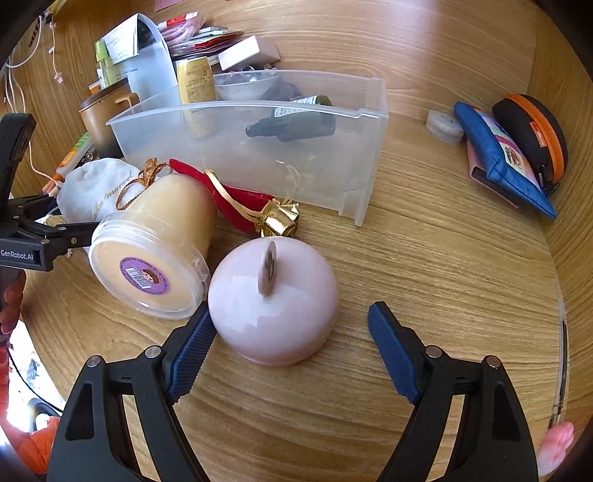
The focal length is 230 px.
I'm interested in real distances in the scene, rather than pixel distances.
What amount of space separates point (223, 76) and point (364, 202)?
26.0 centimetres

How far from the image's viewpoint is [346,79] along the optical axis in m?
0.198

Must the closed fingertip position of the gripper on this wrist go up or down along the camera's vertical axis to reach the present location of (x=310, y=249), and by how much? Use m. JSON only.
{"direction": "up", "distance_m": 0.035}

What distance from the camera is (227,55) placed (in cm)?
24.6

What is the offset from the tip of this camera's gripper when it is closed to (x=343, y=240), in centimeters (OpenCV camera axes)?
(3.3, -4.0, 2.4)

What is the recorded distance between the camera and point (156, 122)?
137mm

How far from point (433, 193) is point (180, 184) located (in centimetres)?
21.2

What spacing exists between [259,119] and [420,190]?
0.158 metres

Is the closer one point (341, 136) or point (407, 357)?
point (407, 357)

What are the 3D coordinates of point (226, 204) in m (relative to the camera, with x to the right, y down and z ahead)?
(-0.036, -0.022, 0.118)

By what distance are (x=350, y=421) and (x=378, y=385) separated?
24 mm

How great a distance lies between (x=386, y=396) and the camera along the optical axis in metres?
0.092

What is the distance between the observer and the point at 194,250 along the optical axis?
9.5cm

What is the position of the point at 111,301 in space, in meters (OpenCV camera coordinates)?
(-0.131, 0.040, 0.123)

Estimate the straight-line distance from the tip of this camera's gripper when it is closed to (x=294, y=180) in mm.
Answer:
82

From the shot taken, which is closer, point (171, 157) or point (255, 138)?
point (255, 138)

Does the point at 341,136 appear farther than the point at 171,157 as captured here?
No

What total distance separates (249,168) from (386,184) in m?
0.121

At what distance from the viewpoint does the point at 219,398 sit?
9.3cm

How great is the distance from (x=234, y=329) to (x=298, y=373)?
0.144ft

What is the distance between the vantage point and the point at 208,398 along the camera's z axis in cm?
9.3

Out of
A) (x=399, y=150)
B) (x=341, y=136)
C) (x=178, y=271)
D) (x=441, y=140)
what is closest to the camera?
(x=178, y=271)

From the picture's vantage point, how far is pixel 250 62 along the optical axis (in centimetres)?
25.9

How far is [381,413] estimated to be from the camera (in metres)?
0.087

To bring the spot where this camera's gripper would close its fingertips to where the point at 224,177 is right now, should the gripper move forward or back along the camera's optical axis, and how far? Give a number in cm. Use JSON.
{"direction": "forward", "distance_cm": 3.8}

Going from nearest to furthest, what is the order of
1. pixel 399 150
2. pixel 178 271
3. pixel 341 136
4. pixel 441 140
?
pixel 178 271
pixel 341 136
pixel 399 150
pixel 441 140

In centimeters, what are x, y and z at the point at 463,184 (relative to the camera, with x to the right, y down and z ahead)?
(19.3, -7.0, 19.9)
